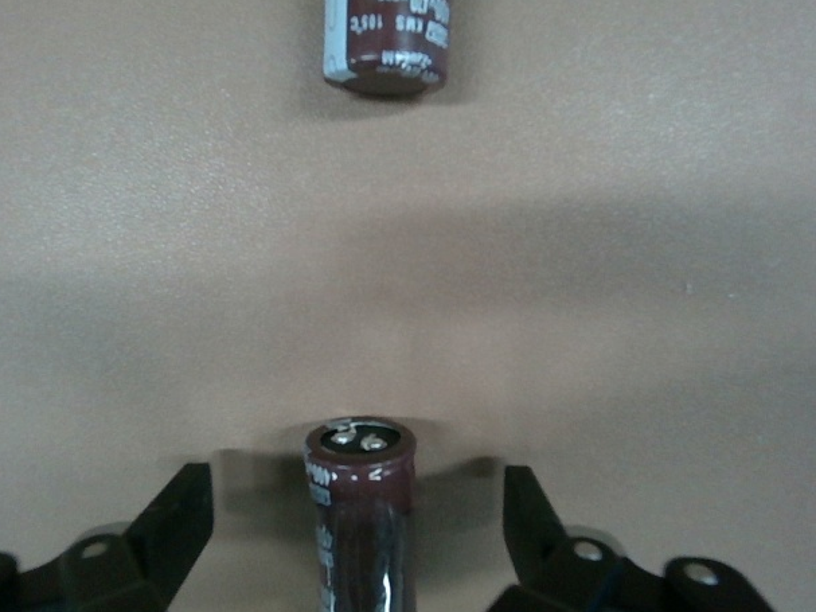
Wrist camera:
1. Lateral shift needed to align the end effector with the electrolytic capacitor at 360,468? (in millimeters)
3 right
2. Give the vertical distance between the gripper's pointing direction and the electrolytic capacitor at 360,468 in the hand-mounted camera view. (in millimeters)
25 up
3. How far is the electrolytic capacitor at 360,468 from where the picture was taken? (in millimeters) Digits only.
124
